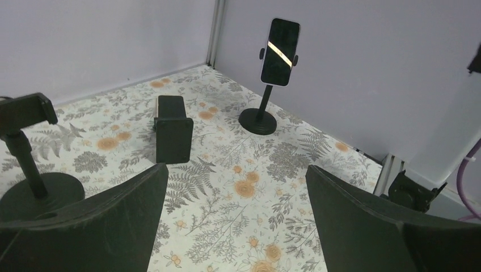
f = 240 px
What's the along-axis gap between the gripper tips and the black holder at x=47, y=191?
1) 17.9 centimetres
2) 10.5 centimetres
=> 2
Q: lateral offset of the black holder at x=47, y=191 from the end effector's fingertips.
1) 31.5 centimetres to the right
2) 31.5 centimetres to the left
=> 2
